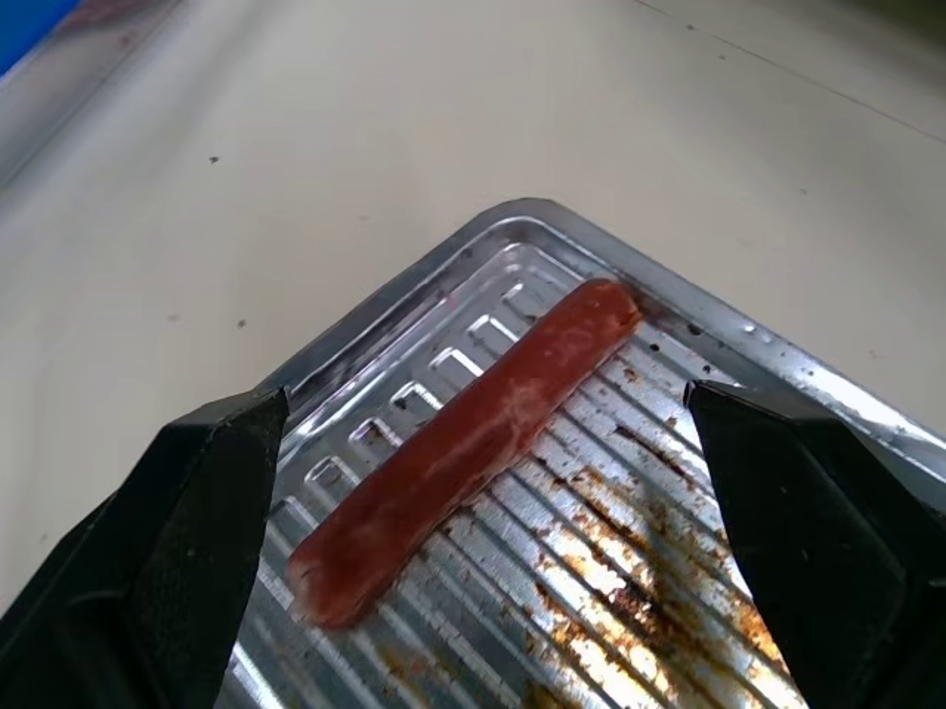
What is the true length of the sausage, not its size in pixels?
Probably 99 millimetres.
What does the sausage measure across?
It's about 18 millimetres across.
